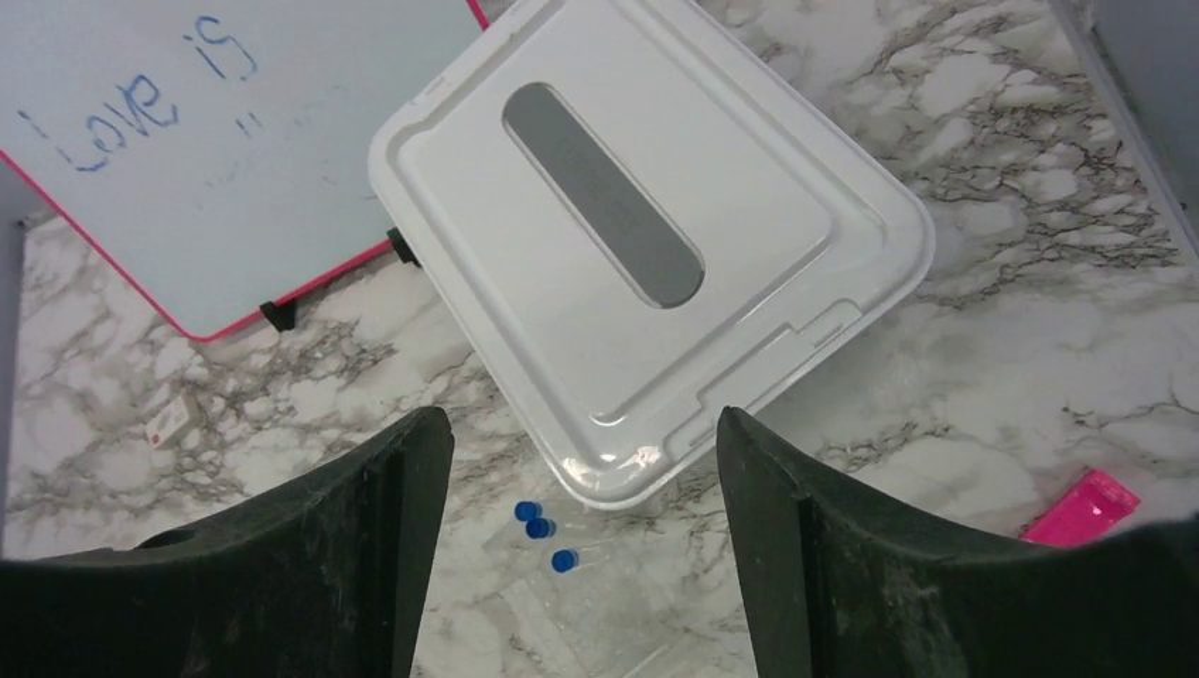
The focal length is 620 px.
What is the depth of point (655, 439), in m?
0.292
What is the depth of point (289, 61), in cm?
45.9
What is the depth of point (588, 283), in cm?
31.8
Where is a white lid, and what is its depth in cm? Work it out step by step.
Location: (605, 123)
Edge pixels: (469, 338), (790, 88)
Size in the image = √((790 − 469)² + (338 − 88)²) = 407 px
Physical size ≈ 21.1 cm
Distance from the camera = focal length × physical size ÷ size in the image = 620 × 21.1 ÷ 407 = 32.1 cm
